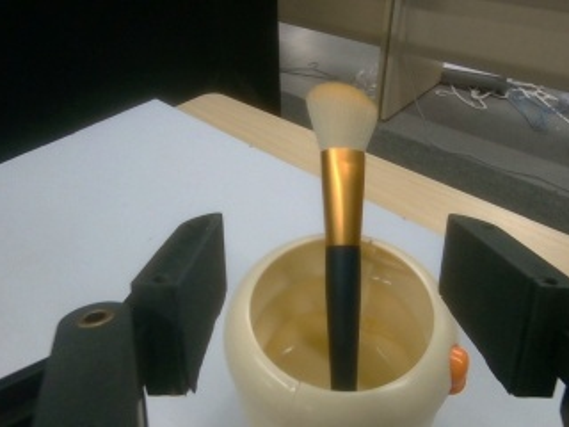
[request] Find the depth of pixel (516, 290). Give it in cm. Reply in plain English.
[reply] 7.2 cm.
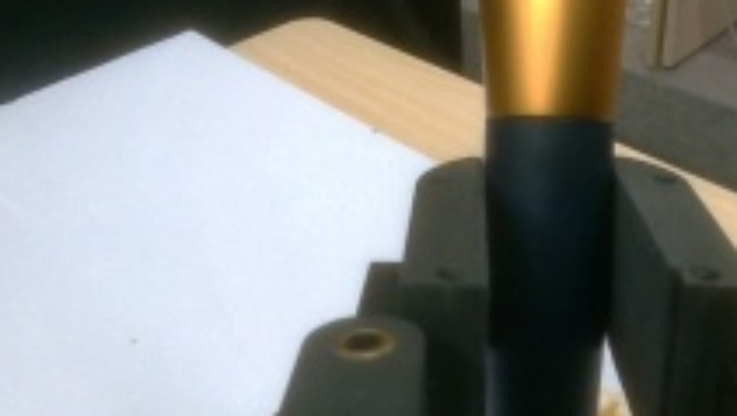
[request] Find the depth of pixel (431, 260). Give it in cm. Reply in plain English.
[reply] 7.6 cm.
